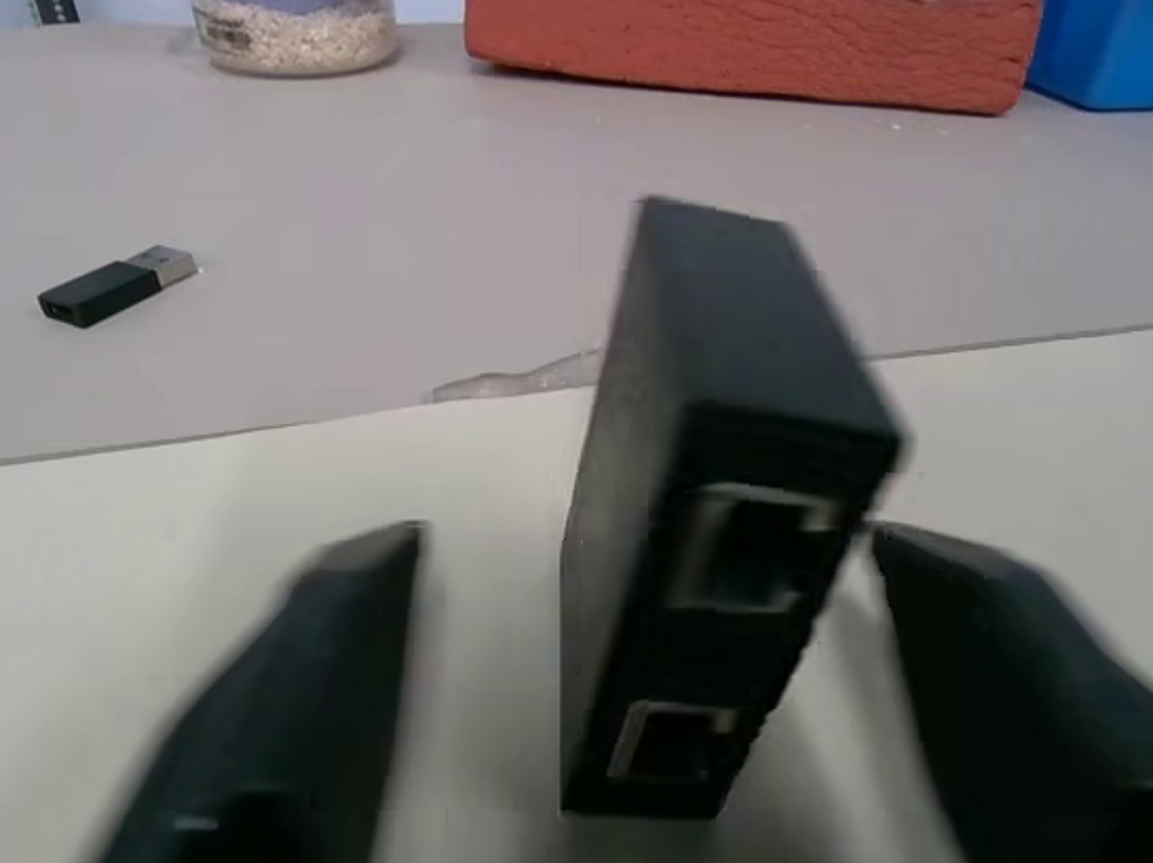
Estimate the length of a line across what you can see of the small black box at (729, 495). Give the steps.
Real size ≈ 6.3 cm
Opposite edges: (654, 814), (791, 237)
Apparent size = sqrt((791 - 654)^2 + (814 - 237)^2) = 593 px
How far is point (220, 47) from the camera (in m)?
0.361
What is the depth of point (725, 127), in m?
0.325
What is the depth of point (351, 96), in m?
0.351
